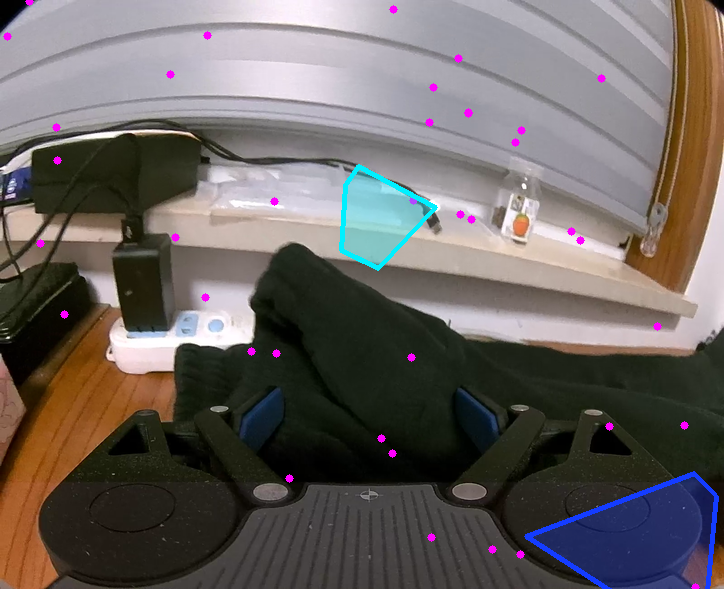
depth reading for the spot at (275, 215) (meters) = 0.232
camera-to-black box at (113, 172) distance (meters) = 0.165
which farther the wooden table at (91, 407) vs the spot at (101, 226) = spot at (101, 226)
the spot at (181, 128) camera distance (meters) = 0.251
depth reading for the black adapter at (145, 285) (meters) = 0.195
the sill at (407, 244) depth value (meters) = 0.254
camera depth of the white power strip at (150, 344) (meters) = 0.207
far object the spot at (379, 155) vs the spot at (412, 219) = spot at (379, 155)
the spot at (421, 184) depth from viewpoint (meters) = 0.350
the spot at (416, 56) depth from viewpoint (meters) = 0.266
